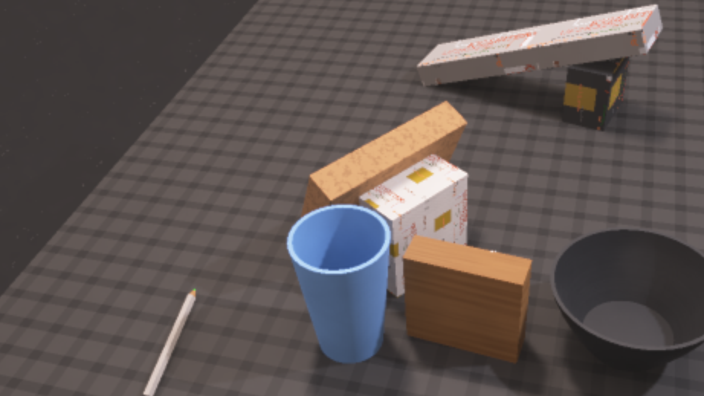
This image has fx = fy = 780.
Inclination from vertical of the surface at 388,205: 89°
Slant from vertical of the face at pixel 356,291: 6°
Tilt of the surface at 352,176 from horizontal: 24°
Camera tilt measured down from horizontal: 38°
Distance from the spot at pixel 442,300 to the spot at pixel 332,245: 0.088 m
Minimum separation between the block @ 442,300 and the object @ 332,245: 0.010 m
